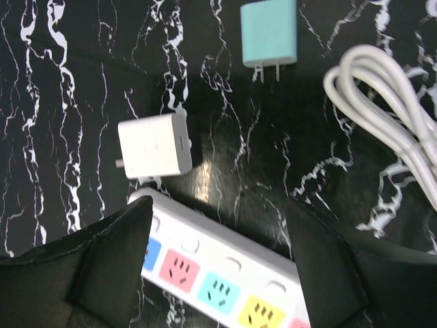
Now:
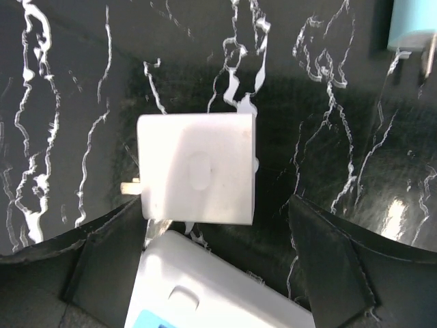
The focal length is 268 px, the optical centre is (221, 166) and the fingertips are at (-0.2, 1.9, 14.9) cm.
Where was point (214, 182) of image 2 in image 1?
[159, 153]
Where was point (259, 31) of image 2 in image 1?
[181, 66]
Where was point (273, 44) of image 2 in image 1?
[190, 72]
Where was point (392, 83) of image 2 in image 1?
[256, 85]
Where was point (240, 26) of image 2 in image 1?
[171, 65]
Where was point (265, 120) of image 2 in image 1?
[192, 116]
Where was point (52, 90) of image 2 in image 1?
[78, 113]
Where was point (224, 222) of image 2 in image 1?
[168, 174]
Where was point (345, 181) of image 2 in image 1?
[239, 146]
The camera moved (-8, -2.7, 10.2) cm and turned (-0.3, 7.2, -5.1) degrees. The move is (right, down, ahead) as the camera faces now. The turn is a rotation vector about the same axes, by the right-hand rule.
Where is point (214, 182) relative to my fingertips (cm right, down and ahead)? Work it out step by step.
In image 1: (159, 153)
Lens distortion: small
Corrected for the turn = (159, 153) rotated by (0.3, -7.2, 5.1) degrees = (124, 144)
Disparity in x = 124 - 214 = -90 px
Pixels from centre = 124 - 221 = -97 px
Depth = (focal length * move right - pixels from centre * move ahead) / disparity = (268 * (-8) - (-97) * 10.2) / (-90) = (-2144 - (-989.4)) / (-90) = -1154.6 / (-90) = 12.8 cm
Right of the camera = (x - centre x) * depth / focal length = (214 - 221) * 12.8 / 268 = -0.3 cm
Down from the camera = (y - centre y) * depth / focal length = (182 - 166) * 12.8 / 268 = 0.8 cm
Offset = (right, down, depth) - fingertips = (-0.3, 0.8, 12.8) - (-0.2, 1.9, 14.9) = (-0.1, -1.1, -2.1) cm
Between the fingers? no
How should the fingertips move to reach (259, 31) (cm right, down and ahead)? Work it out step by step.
In image 1: (181, 66)
Lens distortion: small
Corrected for the turn = (181, 66) rotated by (0.3, -7.2, 5.1) degrees = (155, 57)
Disparity in x = 155 - 259 = -104 px
Pixels from centre = 155 - 221 = -66 px
Depth = (focal length * move right - pixels from centre * move ahead) / disparity = (268 * (-8) - (-66) * 10.2) / (-104) = (-2144 - (-673.2)) / (-104) = -1470.8 / (-104) = 14.1 cm
Right of the camera = (x - centre x) * depth / focal length = (259 - 221) * 14.1 / 268 = 2.0 cm
Down from the camera = (y - centre y) * depth / focal length = (31 - 166) * 14.1 / 268 = -7.1 cm
Offset = (right, down, depth) - fingertips = (2.0, -7.1, 14.1) - (-0.2, 1.9, 14.9) = (2.2, -9.0, -0.8) cm
Between the fingers? no
